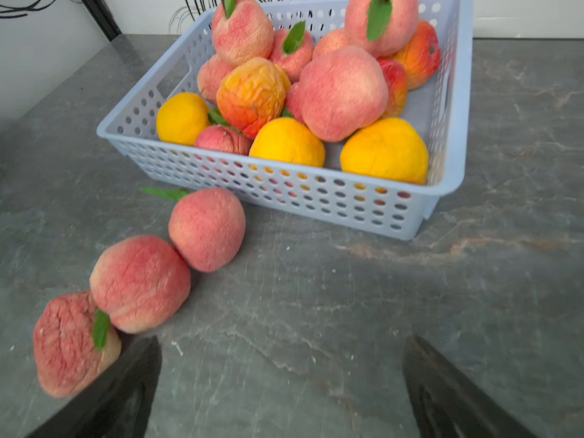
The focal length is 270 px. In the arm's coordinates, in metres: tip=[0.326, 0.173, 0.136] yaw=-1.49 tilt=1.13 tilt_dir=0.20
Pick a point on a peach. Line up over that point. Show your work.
Peach: pixel (141, 275)
Spot straight below the gripper: (324, 383)
Error right in the image ≈ -0.126 m
Error up in the image ≈ 0.059 m
Image right, in the arm's axes = (cos(yaw), sin(yaw)) = (cos(-1.49), sin(-1.49)) = (0.081, -0.997)
Image up, in the arm's axes = (-sin(yaw), cos(yaw)) = (0.997, 0.081)
Move = error right × image right + error up × image up = -0.126 × (0.081, -0.997) + 0.059 × (0.997, 0.081) = (0.049, 0.130) m
Target = tip + move = (0.326, 0.173) + (0.049, 0.130) = (0.375, 0.303) m
Length of the move = √(0.049² + 0.130²) = 0.139 m
Lined up before the move (within 0.02 m)? 0.139 ≥ 0.02, so no
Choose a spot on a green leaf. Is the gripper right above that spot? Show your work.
Green leaf: pixel (378, 13)
Spot straight below the gripper: (324, 383)
Error right in the image ≈ 0.080 m
Error up in the image ≈ 0.240 m
Image right, in the arm's axes = (cos(yaw), sin(yaw)) = (cos(-1.49), sin(-1.49)) = (0.081, -0.997)
Image up, in the arm's axes = (-sin(yaw), cos(yaw)) = (0.997, 0.081)
Move = error right × image right + error up × image up = 0.080 × (0.081, -0.997) + 0.240 × (0.997, 0.081) = (0.246, -0.060) m
Target = tip + move = (0.326, 0.173) + (0.246, -0.060) = (0.572, 0.113) m
Length of the move = √(0.246² + (-0.060)²) = 0.253 m
Lined up (within 0.02 m)? 0.253 ≥ 0.02, so no
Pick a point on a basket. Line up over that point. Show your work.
Basket: pixel (381, 206)
Spot straight below the gripper: (324, 383)
Error right in the image ≈ 0.057 m
Error up in the image ≈ 0.101 m
Image right, in the arm's axes = (cos(yaw), sin(yaw)) = (cos(-1.49), sin(-1.49)) = (0.081, -0.997)
Image up, in the arm's axes = (-sin(yaw), cos(yaw)) = (0.997, 0.081)
Move = error right × image right + error up × image up = 0.057 × (0.081, -0.997) + 0.101 × (0.997, 0.081) = (0.105, -0.049) m
Target = tip + move = (0.326, 0.173) + (0.105, -0.049) = (0.431, 0.124) m
Length of the move = √(0.105² + (-0.049)²) = 0.116 m
Lined up before the move (within 0.02 m)? 0.116 ≥ 0.02, so no
